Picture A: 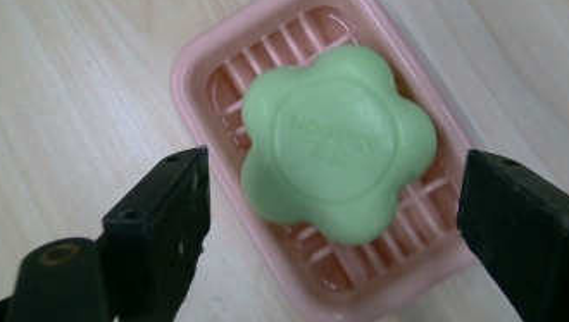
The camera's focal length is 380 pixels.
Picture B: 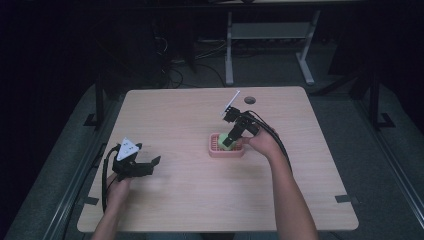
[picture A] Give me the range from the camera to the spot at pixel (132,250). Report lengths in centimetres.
It's about 7 cm away.
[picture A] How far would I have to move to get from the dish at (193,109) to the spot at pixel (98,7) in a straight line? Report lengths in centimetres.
It comes to 9 cm.
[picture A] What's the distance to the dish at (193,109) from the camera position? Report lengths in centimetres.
Maybe 14 cm.
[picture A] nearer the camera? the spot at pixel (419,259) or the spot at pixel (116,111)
The closer one is the spot at pixel (419,259).
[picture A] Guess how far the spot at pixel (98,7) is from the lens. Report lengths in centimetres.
About 18 cm from the camera.
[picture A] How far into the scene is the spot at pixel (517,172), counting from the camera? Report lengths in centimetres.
Around 8 cm.
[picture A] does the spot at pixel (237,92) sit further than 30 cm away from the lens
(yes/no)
No.
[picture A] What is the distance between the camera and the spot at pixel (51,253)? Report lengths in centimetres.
7 cm, roughly.
